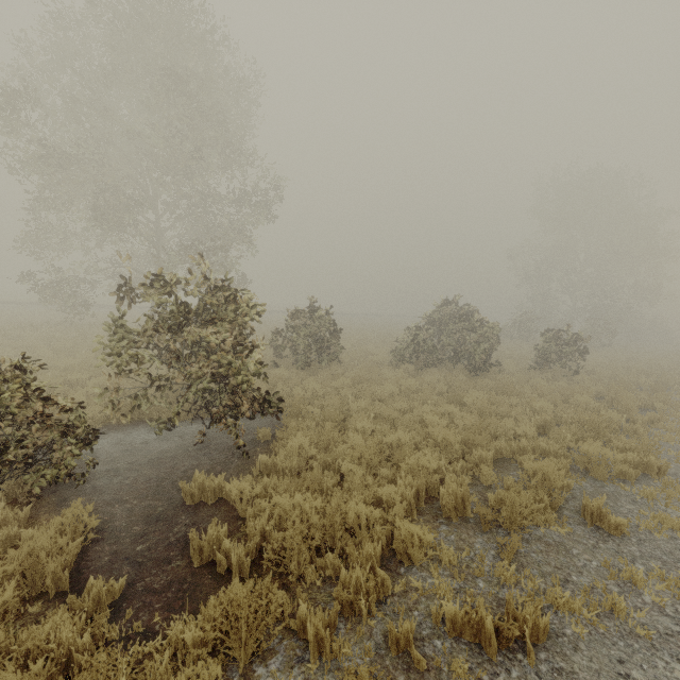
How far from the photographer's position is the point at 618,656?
124 inches

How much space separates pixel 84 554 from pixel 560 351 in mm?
18169

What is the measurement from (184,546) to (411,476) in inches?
141

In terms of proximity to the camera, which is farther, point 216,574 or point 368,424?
point 368,424

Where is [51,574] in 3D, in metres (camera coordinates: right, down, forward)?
(-3.00, 2.44, 3.54)

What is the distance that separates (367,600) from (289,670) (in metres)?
0.95

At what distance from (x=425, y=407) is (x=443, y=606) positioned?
19.8 feet

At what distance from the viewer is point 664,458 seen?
771 centimetres

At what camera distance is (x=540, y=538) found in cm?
471

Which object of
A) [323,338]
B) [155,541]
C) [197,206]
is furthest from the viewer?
[197,206]

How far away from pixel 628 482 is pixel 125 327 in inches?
393

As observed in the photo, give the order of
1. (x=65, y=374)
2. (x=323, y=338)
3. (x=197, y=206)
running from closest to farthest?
(x=65, y=374) → (x=323, y=338) → (x=197, y=206)

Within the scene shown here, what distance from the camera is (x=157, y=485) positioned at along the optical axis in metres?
5.68

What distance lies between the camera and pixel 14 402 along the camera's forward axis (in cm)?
425

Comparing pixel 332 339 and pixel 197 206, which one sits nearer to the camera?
pixel 332 339

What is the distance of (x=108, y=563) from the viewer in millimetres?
4031

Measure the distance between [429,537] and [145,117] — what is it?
25654 mm

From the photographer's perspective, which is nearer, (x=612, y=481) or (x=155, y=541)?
(x=155, y=541)

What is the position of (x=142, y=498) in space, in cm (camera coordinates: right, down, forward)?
(-307, 247, 529)

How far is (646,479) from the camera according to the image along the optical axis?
261 inches

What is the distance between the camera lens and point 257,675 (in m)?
2.82

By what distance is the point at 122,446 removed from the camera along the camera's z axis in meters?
6.95
